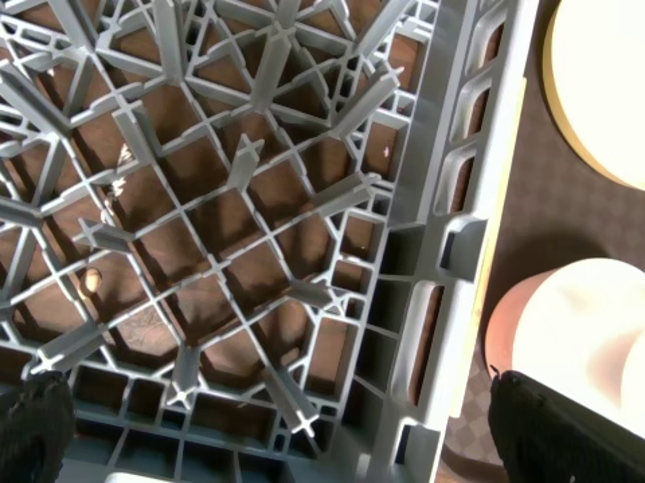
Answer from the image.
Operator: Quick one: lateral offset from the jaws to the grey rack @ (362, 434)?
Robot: right by 49 mm
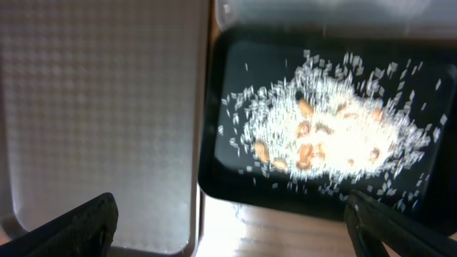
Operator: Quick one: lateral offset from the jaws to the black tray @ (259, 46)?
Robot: right by 36 mm
